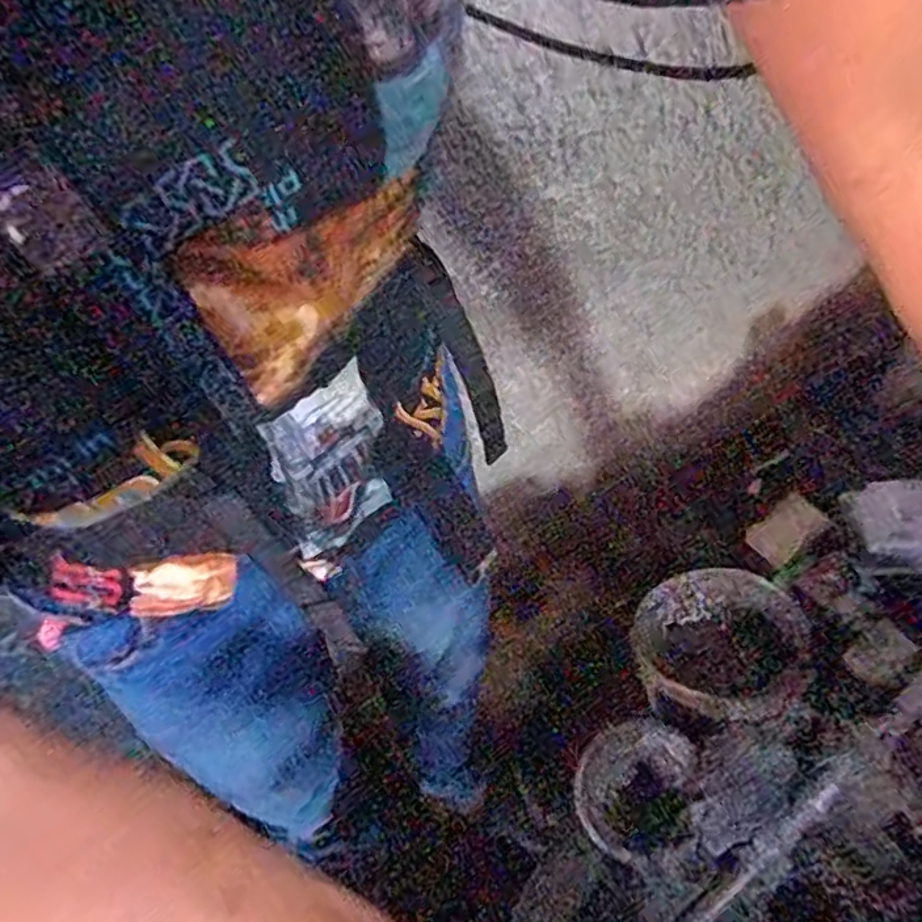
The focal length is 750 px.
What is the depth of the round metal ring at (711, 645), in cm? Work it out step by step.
Endpoints: (631, 645), (811, 645)
Actual size ≈ 13.2 cm
Size in pixels = 811 - 631 = 180 px
Distance from the camera = focal length * actual size / size in pixels = 750 * 13.2 / 180 = 55.0 cm
